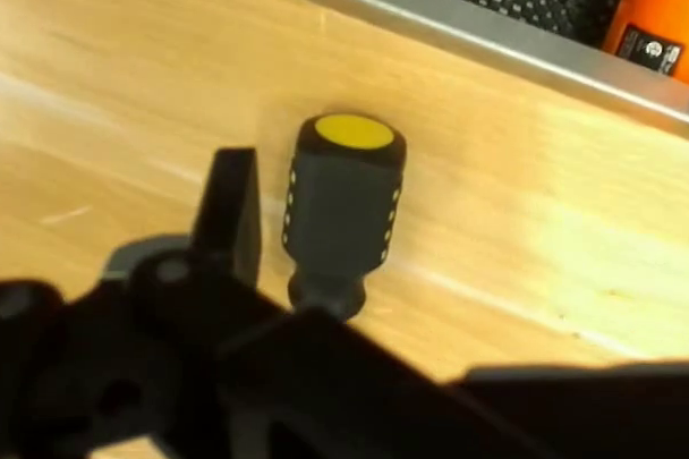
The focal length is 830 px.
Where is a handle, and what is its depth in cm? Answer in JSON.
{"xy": [345, 207], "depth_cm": 23.5}
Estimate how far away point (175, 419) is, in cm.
10.4
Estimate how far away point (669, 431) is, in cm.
8.5
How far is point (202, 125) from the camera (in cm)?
26.1
